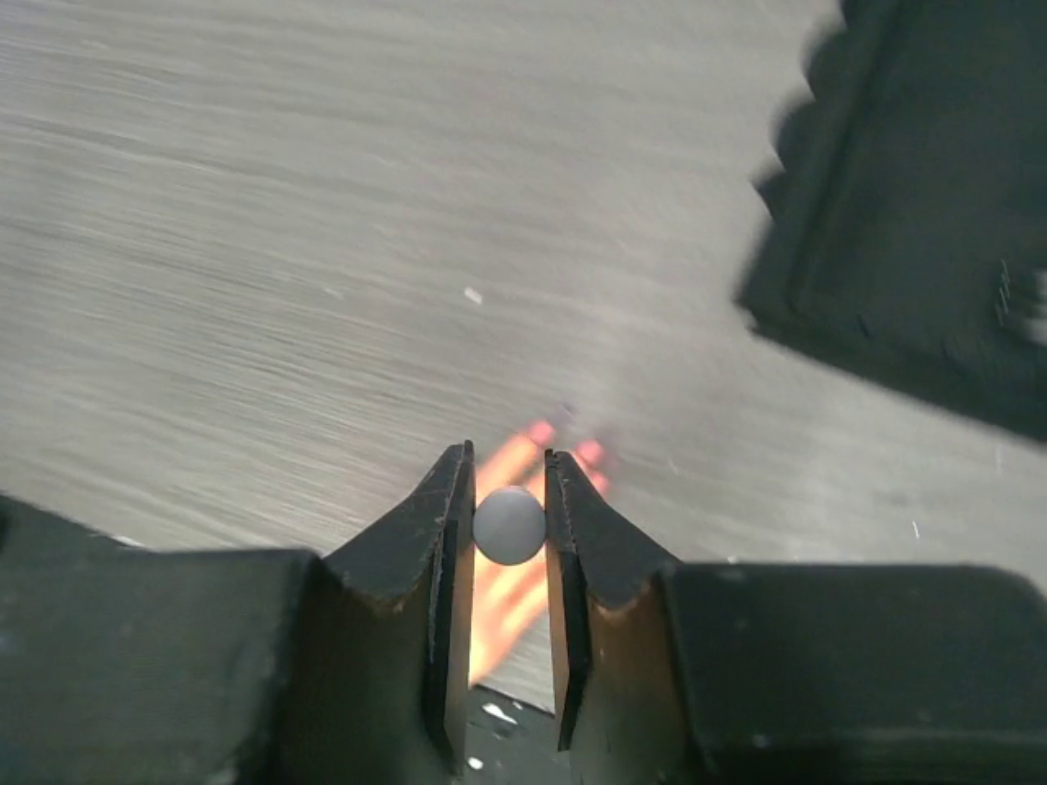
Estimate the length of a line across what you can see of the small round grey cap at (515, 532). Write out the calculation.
Physical size ≈ 1.4 cm
Edge pixels: (483, 500), (535, 552)
Apparent size = √((535 - 483)² + (552 - 500)²) = 74 px
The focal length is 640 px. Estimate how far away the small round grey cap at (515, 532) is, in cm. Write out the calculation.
Distance = focal length × physical size / apparent size = 640 × 1.4 / 74 = 12.1 cm
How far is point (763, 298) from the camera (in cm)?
29.8
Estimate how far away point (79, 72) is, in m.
0.403
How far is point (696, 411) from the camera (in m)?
0.309
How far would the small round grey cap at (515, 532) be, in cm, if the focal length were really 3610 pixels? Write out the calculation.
Distance = focal length × physical size / apparent size = 3610 × 1.4 / 74 = 68.3 cm
